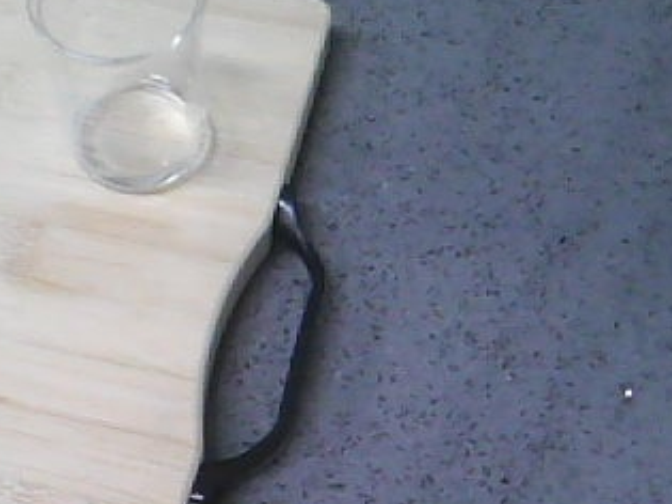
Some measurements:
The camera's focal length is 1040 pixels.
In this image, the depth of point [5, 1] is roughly 0.363 metres.
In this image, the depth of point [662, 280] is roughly 0.337 metres.
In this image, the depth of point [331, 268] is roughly 0.330 metres.
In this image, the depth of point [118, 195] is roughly 0.319 metres.
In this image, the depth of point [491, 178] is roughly 0.356 metres.
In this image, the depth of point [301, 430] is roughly 0.298 metres.
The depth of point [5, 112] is 0.335 metres.
